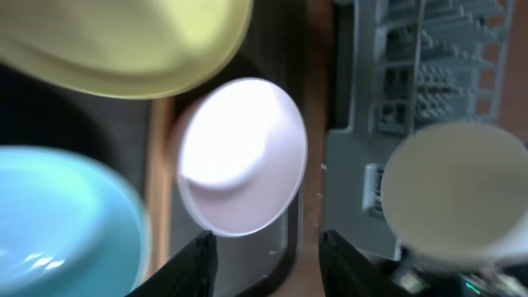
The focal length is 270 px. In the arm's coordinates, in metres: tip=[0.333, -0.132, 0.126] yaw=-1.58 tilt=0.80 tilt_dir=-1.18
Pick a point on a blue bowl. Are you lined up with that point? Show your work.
Blue bowl: pixel (76, 227)
Where the gripper would land, going straight down: (134, 170)
Gap right in the image ≈ -0.039 m
Gap up in the image ≈ -0.031 m
Image right, in the arm's axes = (cos(yaw), sin(yaw)) = (cos(-1.58), sin(-1.58)) = (-0.009, -1.000)
Image up, in the arm's axes = (-sin(yaw), cos(yaw)) = (1.000, -0.009)
Move = gap right × image right + gap up × image up = -0.039 × (-0.009, -1.000) + (-0.031) × (1.000, -0.009) = (-0.031, 0.039) m
New position = tip + move = (0.333, -0.132) + (-0.031, 0.039) = (0.302, -0.093) m
Length of the move = √((-0.031)² + 0.039²) = 0.050 m
Lined up (within 0.02 m)? 0.050 ≥ 0.02, so no
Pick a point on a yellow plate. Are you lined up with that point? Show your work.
Yellow plate: pixel (121, 49)
Where the gripper would land, going straight down: (134, 170)
Gap right in the image ≈ -0.005 m
Gap up in the image ≈ 0.082 m
Image right, in the arm's axes = (cos(yaw), sin(yaw)) = (cos(-1.58), sin(-1.58)) = (-0.009, -1.000)
Image up, in the arm's axes = (-sin(yaw), cos(yaw)) = (1.000, -0.009)
Move = gap right × image right + gap up × image up = -0.005 × (-0.009, -1.000) + 0.082 × (1.000, -0.009) = (0.082, 0.004) m
New position = tip + move = (0.333, -0.132) + (0.082, 0.004) = (0.415, -0.128) m
Length of the move = √(0.082² + 0.004²) = 0.082 m
Lined up (within 0.02 m)? 0.082 ≥ 0.02, so no
